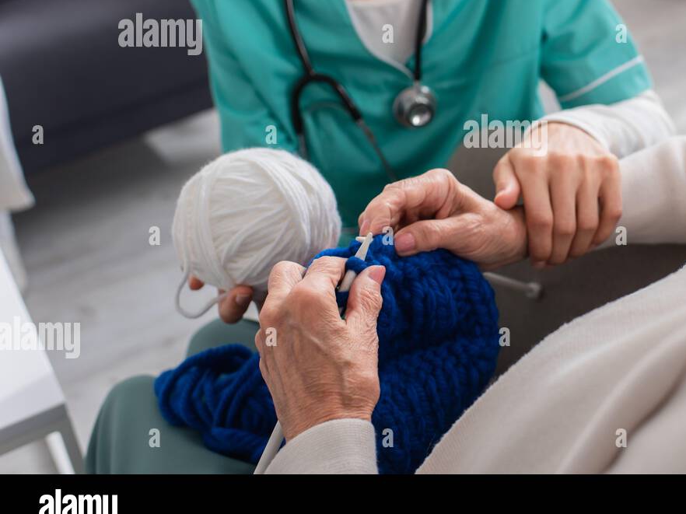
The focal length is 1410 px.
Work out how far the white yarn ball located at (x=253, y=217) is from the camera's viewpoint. The camera is separated from the white yarn ball located at (x=253, y=217) by 105 cm.
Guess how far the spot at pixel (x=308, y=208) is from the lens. The estimated depth of the spot at pixel (x=308, y=208) from the camera is 107 cm.
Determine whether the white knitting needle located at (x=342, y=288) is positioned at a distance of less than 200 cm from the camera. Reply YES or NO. YES
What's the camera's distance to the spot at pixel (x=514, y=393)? The spot at pixel (x=514, y=393) is at a depth of 94 cm.
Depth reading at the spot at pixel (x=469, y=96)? Seen from the camera, the spot at pixel (x=469, y=96) lies at a depth of 136 cm.
